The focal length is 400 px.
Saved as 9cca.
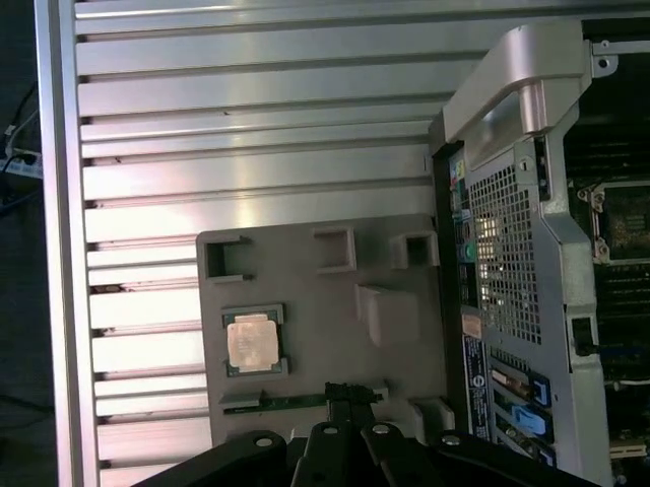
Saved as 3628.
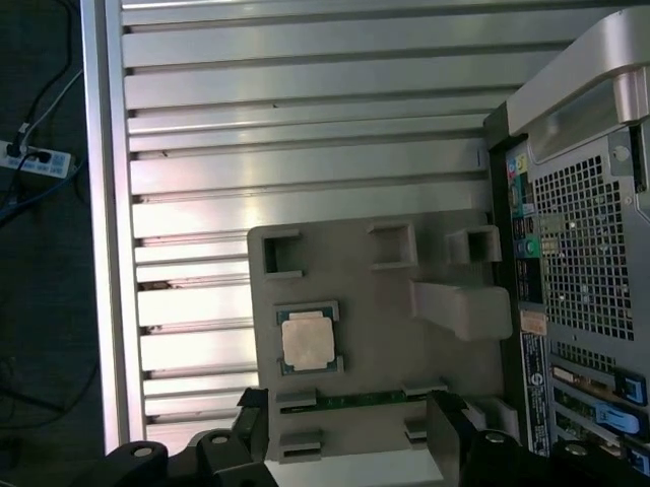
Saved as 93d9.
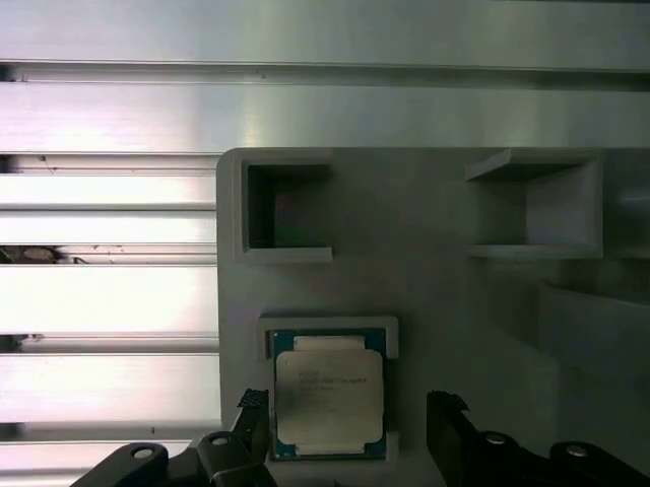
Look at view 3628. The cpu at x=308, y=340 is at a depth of 13 inches.
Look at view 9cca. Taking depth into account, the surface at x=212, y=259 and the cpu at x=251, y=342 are 3 inches apart.
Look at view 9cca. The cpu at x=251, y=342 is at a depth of 14 inches.
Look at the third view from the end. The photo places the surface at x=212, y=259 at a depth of 13 inches.
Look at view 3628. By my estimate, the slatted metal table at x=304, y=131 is 14 inches from the camera.
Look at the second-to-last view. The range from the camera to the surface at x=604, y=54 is 8 inches.
